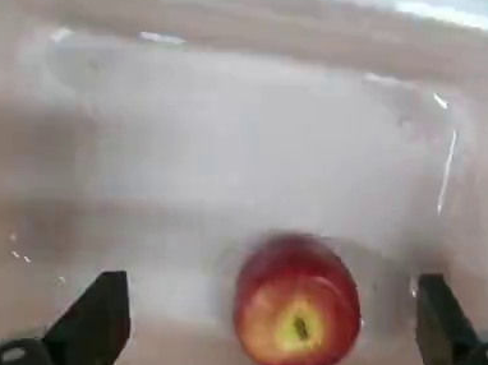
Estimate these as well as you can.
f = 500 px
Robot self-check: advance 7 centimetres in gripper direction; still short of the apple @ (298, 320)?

Yes

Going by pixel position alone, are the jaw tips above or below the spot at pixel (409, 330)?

Above

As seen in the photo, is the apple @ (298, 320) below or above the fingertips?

Below

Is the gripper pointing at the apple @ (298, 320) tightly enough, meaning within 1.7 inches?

No

